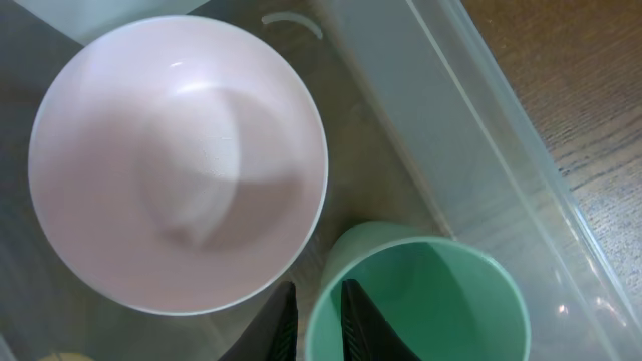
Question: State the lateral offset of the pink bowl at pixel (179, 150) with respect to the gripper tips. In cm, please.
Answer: Seen from the wrist camera, the pink bowl at pixel (179, 150) is offset from the fingertips by 8.1cm left.

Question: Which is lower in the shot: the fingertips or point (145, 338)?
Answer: In the shot, point (145, 338) appears lower than the fingertips.

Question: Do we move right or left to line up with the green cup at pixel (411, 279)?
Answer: Compared with the jaws, the green cup at pixel (411, 279) is off to the right.

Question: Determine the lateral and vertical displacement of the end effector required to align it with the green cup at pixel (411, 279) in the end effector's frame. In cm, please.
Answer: The in-plane displacement from the gripper axis to the green cup at pixel (411, 279) amounts to 5.2cm right and 6.0cm down.

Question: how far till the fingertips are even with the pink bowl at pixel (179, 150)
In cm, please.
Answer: The remaining forward travel before the fingers are even with the pink bowl at pixel (179, 150) is 10.3cm.

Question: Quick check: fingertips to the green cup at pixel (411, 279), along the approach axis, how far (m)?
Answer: Along the tool axis, the green cup at pixel (411, 279) sits beyond the tool tip by 0.072m.

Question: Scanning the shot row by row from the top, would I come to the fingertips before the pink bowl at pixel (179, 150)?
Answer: No.

